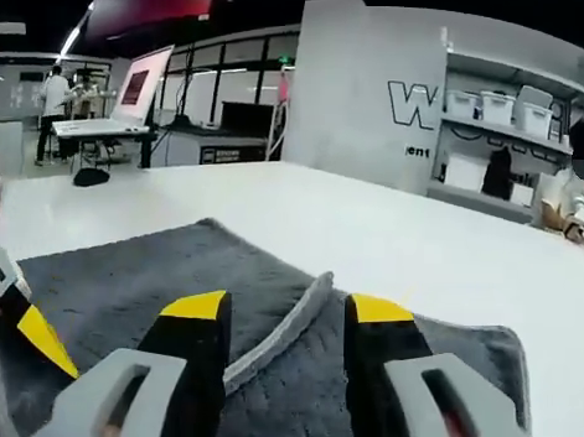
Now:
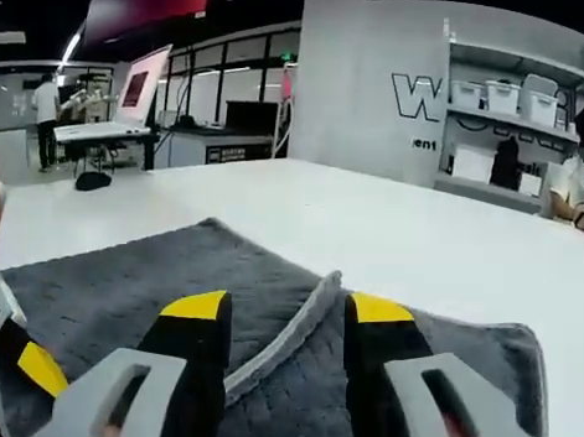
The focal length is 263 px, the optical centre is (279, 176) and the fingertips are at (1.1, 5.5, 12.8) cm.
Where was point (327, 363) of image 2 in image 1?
[321, 357]
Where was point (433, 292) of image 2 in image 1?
[422, 295]
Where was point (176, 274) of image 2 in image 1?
[175, 270]
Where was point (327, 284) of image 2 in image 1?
[320, 284]
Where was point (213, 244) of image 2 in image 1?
[211, 243]
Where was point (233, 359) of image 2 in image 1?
[233, 352]
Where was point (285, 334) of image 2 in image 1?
[281, 329]
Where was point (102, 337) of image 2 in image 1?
[105, 328]
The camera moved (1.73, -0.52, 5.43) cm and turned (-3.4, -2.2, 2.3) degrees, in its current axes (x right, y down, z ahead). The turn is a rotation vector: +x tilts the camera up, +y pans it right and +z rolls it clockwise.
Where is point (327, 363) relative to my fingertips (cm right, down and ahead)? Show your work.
Match in image 1: (321, 357)
Lens distortion: too large to triangulate
Estimated depth ≈ 16.0 cm
Right of the camera ≈ 3.7 cm
Down from the camera ≈ 14.3 cm
From the fingertips = (right, down, depth) − fingertips = (3.7, 14.3, 16.0) − (1.1, 5.5, 12.8) = (2.6, 8.8, 3.2) cm
If I closed now, would that point be between the fingertips? no
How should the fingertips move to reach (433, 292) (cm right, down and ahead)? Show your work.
Match in image 1: (422, 295)
Lens distortion: too large to triangulate
Estimated depth ≈ 25.4 cm
Right of the camera ≈ 18.6 cm
Down from the camera ≈ 14.1 cm
From the fingertips = (right, down, depth) − fingertips = (18.6, 14.1, 25.4) − (1.1, 5.5, 12.8) = (17.5, 8.6, 12.6) cm
If I closed now, would that point be between the fingertips? no
